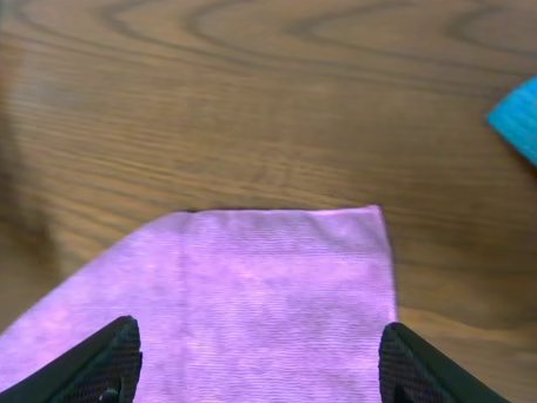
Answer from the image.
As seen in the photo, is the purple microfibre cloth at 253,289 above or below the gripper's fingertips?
above
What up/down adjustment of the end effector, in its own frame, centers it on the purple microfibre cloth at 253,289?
down 9.6 centimeters
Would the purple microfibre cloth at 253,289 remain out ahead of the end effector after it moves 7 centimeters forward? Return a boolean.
true
